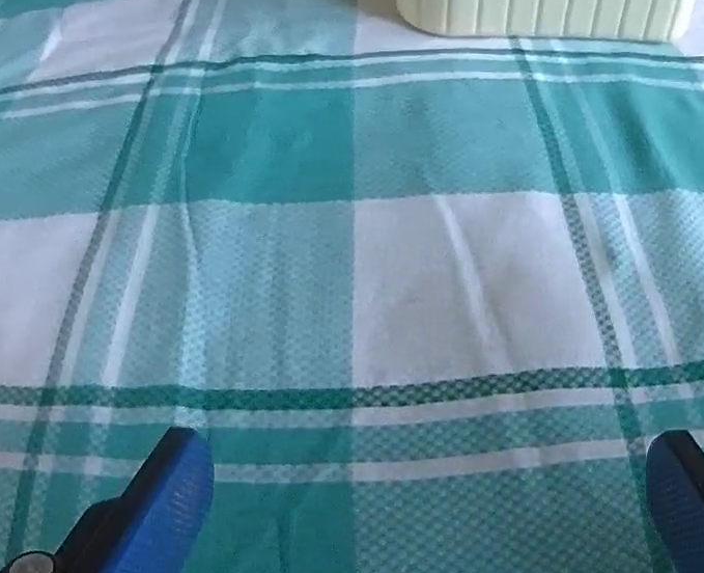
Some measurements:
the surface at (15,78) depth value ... 300 millimetres
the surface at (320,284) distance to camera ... 207 millimetres
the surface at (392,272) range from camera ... 208 millimetres
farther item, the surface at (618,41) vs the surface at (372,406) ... The surface at (618,41)
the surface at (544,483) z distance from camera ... 161 millimetres
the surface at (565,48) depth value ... 290 millimetres
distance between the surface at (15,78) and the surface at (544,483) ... 319 millimetres
